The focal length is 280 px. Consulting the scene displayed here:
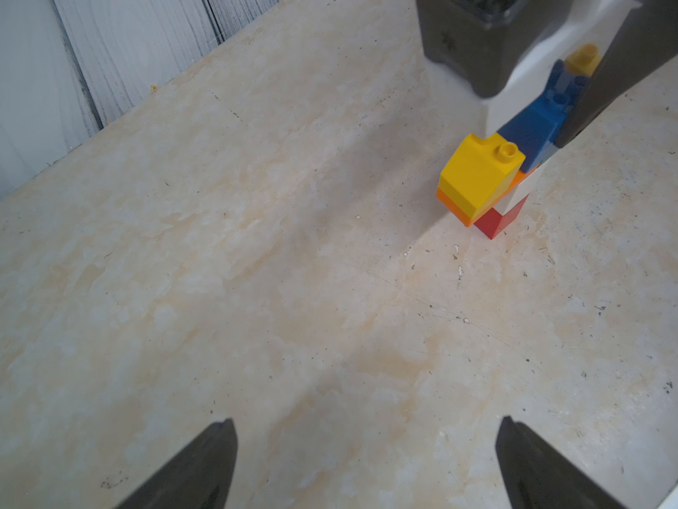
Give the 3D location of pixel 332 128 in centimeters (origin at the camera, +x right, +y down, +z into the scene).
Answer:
(-0.6, -13.8, 34.1)

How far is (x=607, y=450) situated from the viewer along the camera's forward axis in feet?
0.588

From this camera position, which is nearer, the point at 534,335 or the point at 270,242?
the point at 534,335

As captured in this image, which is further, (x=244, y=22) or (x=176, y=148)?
(x=244, y=22)

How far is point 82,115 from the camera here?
1.436 ft

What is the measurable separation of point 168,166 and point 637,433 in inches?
20.25

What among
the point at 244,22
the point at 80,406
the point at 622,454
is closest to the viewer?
the point at 622,454

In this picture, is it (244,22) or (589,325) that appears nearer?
(589,325)

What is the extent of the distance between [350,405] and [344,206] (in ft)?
0.573

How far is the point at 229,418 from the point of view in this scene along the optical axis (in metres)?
0.243

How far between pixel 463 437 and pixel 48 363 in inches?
15.79

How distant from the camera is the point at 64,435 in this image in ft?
0.888

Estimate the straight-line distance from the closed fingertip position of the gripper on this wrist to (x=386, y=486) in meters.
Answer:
0.152

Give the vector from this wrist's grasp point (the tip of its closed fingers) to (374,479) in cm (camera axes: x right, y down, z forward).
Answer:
(2.1, 10.2, 11.0)

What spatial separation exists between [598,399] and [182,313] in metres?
0.360

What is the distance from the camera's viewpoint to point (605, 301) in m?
0.213

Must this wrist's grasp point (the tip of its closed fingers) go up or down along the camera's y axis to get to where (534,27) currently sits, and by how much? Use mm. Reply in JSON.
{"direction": "up", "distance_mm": 111}

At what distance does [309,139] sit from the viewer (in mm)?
342

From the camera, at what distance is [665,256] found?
0.215m

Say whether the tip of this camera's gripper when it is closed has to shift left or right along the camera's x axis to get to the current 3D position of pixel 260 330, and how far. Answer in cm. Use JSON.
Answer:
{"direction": "left", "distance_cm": 7.7}

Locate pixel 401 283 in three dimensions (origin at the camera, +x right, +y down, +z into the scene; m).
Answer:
(0.057, 0.025, 0.254)

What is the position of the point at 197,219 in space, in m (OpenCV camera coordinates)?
(-0.159, -0.037, 0.334)

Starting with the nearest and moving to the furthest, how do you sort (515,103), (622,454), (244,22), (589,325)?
(515,103) < (622,454) < (589,325) < (244,22)

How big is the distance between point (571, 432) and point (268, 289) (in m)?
0.264

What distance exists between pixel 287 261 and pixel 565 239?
0.253m

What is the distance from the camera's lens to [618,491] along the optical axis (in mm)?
170

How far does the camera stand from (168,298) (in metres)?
0.302
